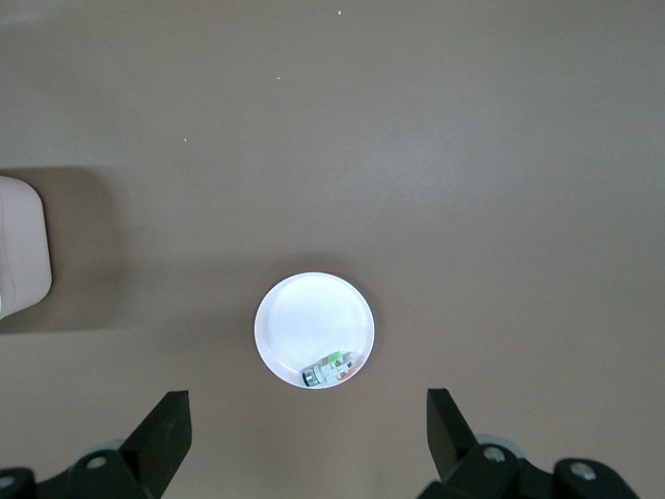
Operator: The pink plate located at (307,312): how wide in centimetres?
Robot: 18.6 centimeters.
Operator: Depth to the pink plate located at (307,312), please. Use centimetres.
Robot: 62.7 centimeters.
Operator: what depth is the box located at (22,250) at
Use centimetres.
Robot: 55.6 centimeters.
